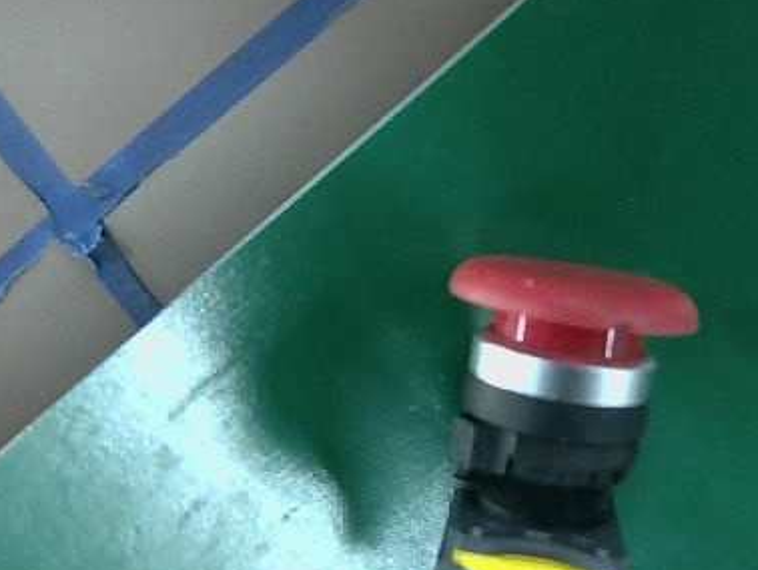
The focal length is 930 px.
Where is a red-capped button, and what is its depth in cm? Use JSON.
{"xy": [566, 312], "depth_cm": 14.1}
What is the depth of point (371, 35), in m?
0.23
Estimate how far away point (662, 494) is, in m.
0.16
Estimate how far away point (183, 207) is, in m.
0.23
